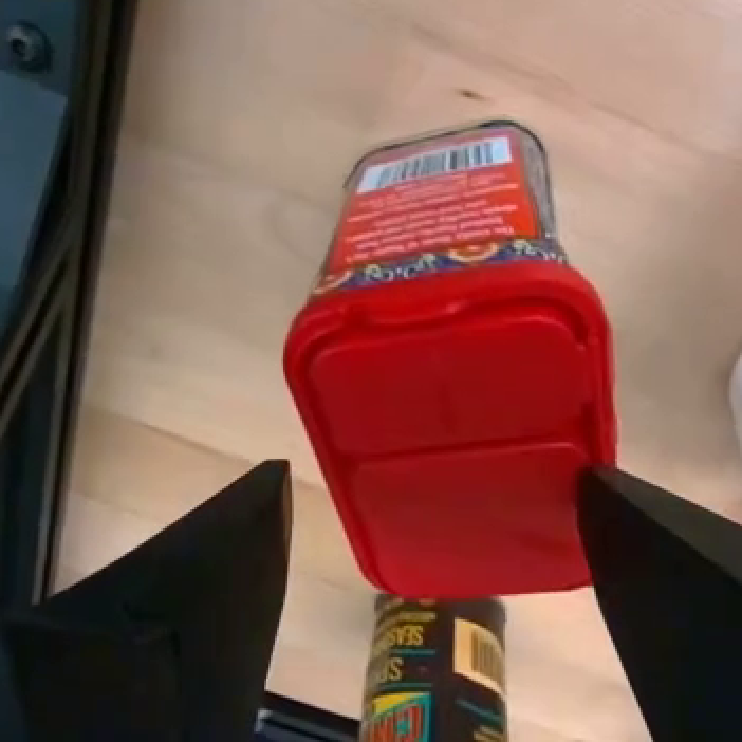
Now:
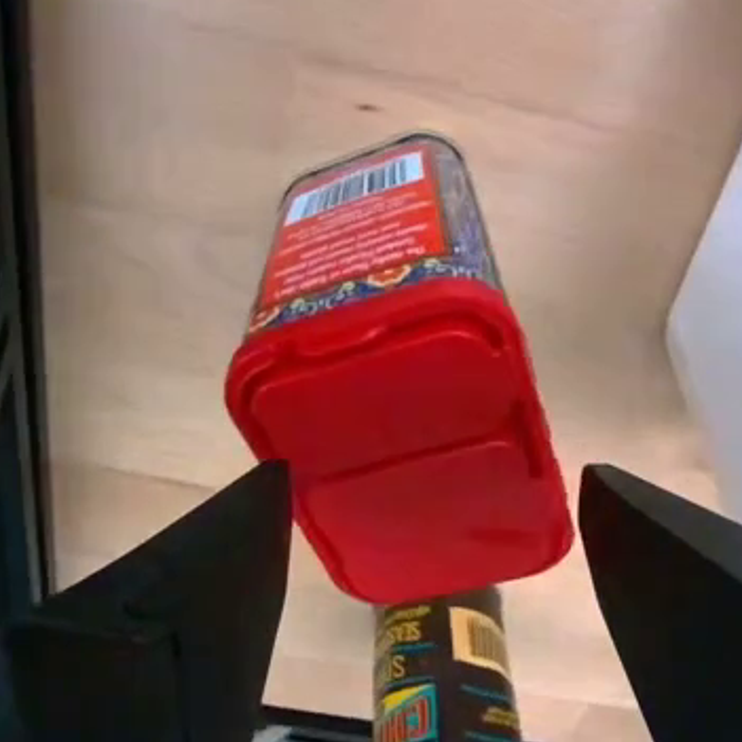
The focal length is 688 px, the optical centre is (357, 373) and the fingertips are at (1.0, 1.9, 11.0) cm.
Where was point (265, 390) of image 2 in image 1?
[328, 354]
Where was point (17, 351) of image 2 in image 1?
[72, 287]
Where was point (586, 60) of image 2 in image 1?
[703, 81]
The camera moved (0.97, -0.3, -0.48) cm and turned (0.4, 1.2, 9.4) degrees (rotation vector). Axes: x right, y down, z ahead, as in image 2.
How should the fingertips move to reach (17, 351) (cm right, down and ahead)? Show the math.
Same point in image 1: (72, 287)
Lens distortion: small
Corrected for the turn = (72, 287) rotated by (-0.4, -1.2, -9.4) degrees = (45, 340)
Disparity in x = 45 - 17 = 28 px
Pixels from centre = 45 - 357 = -312 px
Depth = (focal length * move right - pixels from centre * move ahead) / disparity = (688 * 0.97 - (-312) * (-0.48)) / 28 = (667.36 - 149.76) / 28 = 517.6 / 28 = 18.5 cm
Right of the camera = (x - centre x) * depth / focal length = (17 - 357) * 18.5 / 688 = -9.1 cm
Down from the camera = (y - centre y) * depth / focal length = (351 - 373) * 18.5 / 688 = -0.6 cm
Offset = (right, down, depth) - fingertips = (-9.1, -0.6, 18.5) - (1.0, 1.9, 11.0) = (-10.1, -2.5, 7.5) cm
Between the fingers? no
